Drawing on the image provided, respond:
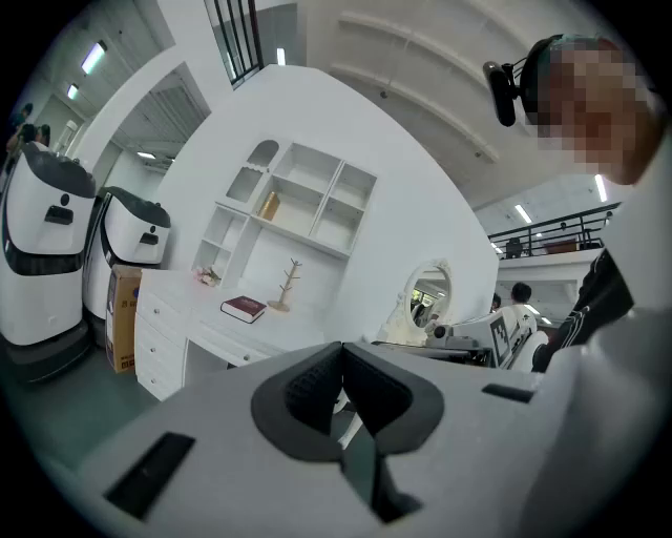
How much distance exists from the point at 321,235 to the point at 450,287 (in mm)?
1307

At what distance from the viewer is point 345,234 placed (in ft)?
4.053

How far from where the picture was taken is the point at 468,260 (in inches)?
57.71

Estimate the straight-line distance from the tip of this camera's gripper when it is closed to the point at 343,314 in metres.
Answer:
1.145

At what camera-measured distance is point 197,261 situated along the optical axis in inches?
34.32

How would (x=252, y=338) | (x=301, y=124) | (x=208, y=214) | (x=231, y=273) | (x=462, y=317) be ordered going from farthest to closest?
(x=462, y=317), (x=301, y=124), (x=208, y=214), (x=231, y=273), (x=252, y=338)

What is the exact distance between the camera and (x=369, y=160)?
1327 millimetres

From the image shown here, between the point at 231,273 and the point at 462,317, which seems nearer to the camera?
the point at 231,273

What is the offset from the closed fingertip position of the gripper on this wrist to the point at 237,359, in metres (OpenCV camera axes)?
(-0.418, 0.327, 0.420)

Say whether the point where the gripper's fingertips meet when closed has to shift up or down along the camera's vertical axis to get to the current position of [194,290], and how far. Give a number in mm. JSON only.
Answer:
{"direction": "down", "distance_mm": 68}

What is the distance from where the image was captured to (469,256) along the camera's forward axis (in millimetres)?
1472

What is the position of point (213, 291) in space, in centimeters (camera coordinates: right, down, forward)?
(-71.3, 14.1, 76.6)

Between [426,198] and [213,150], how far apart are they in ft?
7.190

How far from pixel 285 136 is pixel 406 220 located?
1.410 meters

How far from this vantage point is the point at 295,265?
41.98 inches

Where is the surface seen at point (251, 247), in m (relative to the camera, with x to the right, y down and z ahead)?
(-0.648, -0.147, 1.094)

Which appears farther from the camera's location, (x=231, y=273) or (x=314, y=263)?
(x=314, y=263)

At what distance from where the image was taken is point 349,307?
3.998ft

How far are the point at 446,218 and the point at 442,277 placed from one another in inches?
25.11

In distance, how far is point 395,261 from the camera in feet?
4.283

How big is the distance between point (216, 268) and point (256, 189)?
27.07 inches

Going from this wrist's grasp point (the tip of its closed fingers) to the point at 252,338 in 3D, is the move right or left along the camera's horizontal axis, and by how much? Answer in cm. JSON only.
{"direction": "left", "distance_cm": 34.3}

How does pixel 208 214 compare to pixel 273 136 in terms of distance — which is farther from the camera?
pixel 208 214

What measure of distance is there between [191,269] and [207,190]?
775 mm

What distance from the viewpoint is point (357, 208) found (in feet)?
3.340

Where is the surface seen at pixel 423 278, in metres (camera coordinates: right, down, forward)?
(0.781, 0.109, 1.346)

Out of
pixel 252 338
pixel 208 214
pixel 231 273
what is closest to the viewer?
pixel 252 338
